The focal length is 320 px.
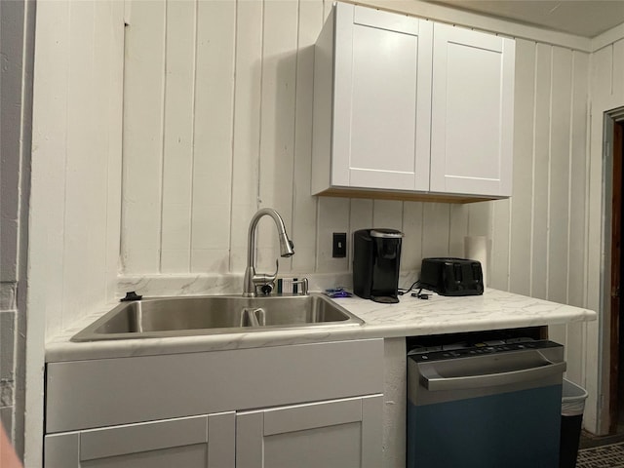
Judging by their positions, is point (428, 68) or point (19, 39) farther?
point (428, 68)

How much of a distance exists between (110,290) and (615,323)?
2.65 metres

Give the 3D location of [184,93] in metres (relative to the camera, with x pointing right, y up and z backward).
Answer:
(-0.55, 0.61, -1.38)

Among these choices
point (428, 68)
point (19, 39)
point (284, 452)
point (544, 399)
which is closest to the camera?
point (19, 39)

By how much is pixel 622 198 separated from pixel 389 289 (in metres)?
1.72

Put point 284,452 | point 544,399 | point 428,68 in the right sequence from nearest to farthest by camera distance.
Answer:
1. point 284,452
2. point 544,399
3. point 428,68

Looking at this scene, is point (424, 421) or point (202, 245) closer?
point (424, 421)

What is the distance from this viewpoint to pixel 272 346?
0.85 meters

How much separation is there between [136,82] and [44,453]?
1286 millimetres

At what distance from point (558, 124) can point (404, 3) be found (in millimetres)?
1146

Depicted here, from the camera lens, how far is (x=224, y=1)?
1416mm

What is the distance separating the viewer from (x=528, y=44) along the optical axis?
1.85 metres

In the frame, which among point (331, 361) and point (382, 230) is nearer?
point (331, 361)

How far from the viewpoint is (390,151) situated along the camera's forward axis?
130cm

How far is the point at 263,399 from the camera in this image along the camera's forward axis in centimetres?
84

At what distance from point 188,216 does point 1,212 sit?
0.79m

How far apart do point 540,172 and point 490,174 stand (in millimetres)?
693

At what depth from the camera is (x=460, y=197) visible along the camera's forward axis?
150cm

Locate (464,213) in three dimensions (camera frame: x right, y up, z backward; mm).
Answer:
(829, 114, -1738)

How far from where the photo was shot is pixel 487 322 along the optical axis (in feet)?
3.41

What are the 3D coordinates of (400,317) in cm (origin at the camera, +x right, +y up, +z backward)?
(29, -27, -105)

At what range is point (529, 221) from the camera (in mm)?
1849

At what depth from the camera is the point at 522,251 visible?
184 centimetres
